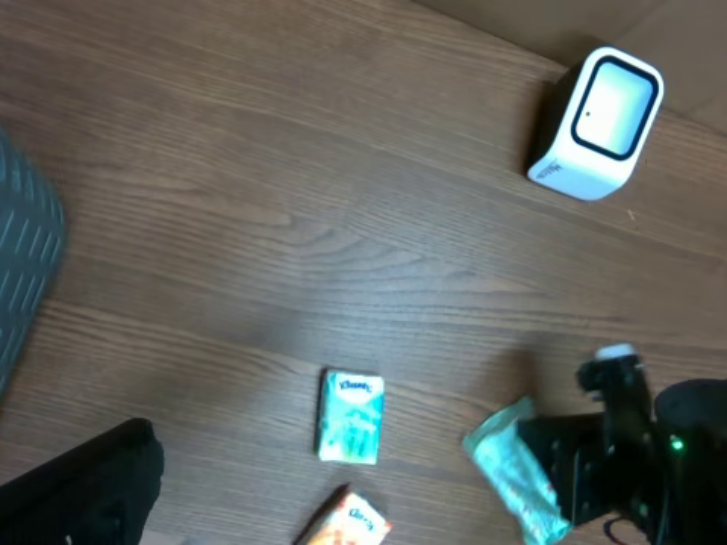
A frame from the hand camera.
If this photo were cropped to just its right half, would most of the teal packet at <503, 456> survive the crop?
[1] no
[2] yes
2
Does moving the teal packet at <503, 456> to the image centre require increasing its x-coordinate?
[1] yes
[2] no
2
